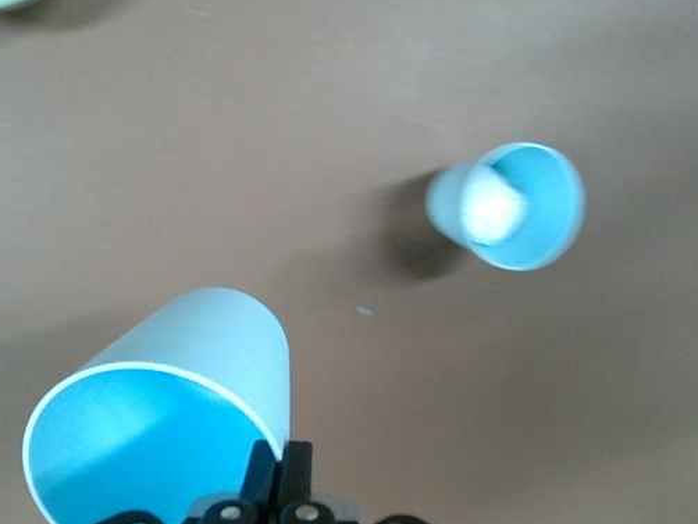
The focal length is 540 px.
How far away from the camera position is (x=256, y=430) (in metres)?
0.206

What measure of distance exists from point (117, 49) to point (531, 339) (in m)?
0.371

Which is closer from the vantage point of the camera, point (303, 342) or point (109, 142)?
point (109, 142)

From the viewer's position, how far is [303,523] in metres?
0.111

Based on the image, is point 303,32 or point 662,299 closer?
point 303,32

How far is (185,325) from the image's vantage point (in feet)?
0.564

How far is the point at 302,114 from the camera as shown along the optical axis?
1.222 feet

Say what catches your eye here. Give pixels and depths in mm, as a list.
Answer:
- blue cup [160, 414]: 209 mm

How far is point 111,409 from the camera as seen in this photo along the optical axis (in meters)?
0.192

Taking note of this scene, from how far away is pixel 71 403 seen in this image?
0.561 feet

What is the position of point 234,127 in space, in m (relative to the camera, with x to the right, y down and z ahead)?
(-0.078, -0.091, 0.363)

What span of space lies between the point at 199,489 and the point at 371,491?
281 millimetres

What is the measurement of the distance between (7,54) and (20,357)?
19.7 cm

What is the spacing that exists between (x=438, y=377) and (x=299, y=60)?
0.846ft

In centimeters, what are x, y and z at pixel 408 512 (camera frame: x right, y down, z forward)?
(4.9, 21.0, 44.4)

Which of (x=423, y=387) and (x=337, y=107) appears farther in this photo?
(x=423, y=387)

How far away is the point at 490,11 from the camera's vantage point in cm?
39.2

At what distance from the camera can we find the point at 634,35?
0.420 metres
